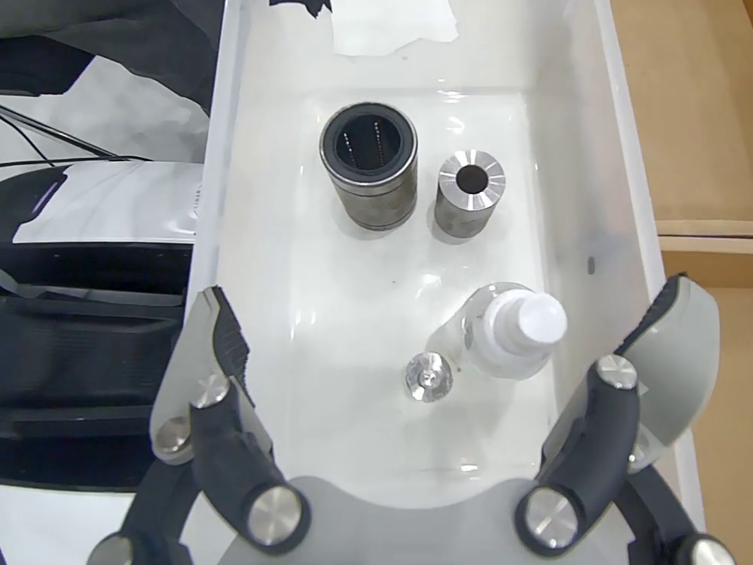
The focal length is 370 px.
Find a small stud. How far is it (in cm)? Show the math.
Location: (429, 375)
Endpoints: (405, 377), (452, 377)
Apparent size = 452 - 405 = 47 px
True size ≈ 2.4 cm
Depth = focal length · true size / apparent size = 370 · 2.4 / 47 = 18.9 cm
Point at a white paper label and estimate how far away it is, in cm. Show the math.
Location: (392, 13)
Endpoints: (331, 19), (451, 8)
Apparent size = √((451 - 331)² + (19 - 8)²) = 121 px
True size ≈ 7.2 cm
Depth = focal length · true size / apparent size = 370 · 7.2 / 121 = 22.0 cm
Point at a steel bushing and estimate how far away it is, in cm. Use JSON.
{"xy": [469, 192], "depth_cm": 21.4}
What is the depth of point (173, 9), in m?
0.457
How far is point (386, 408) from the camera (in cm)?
22.9
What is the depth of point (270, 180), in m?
0.259
